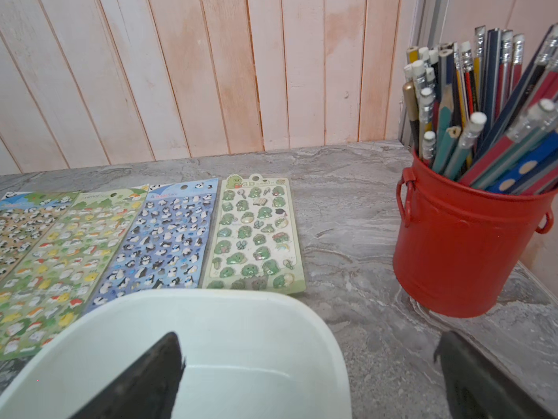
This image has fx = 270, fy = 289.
<question>Moving forward 2.9in along where it's aimed, does the hand stay short of the cat sticker sheet at column 36, row 301?
(A) No (B) Yes</question>
<answer>(B) Yes</answer>
<question>how much do we shift the wrist sideways to center the fingers on the cat sticker sheet at column 36, row 301
(A) 10in to the left (B) 10in to the right</question>
<answer>(A) 10in to the left</answer>
